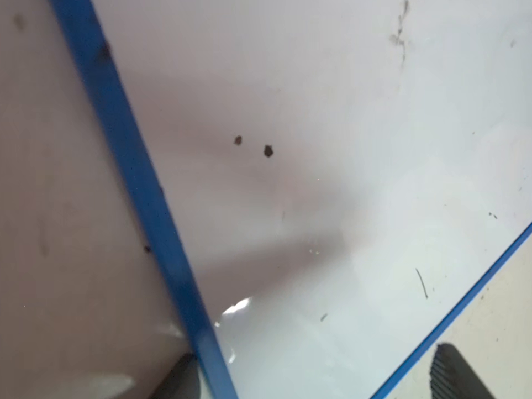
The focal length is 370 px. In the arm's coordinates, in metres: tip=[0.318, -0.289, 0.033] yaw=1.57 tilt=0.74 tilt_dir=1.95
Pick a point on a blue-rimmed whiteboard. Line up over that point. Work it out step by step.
Blue-rimmed whiteboard: at (343, 10)
Spot straight below the gripper: (260, 336)
Gap right in the picture ≈ 0.027 m
Gap up in the picture ≈ 0.087 m
Picture right, in the arm's axes = (cos(yaw), sin(yaw)) = (cos(1.57), sin(1.57)) = (0.001, 1.000)
Picture up, in the arm's axes = (-sin(yaw), cos(yaw)) = (-1.000, 0.001)
Move = gap right × picture right + gap up × picture up = 0.027 × (0.001, 1.000) + 0.087 × (-1.000, 0.001) = (-0.087, 0.027) m
Goal = tip + move = (0.318, -0.289) + (-0.087, 0.027) = (0.231, -0.262) m
Distance to move = √((-0.087)² + 0.027²) = 0.091 m
Lined up before moving (within 0.02 m)? 0.091 ≥ 0.02, so no
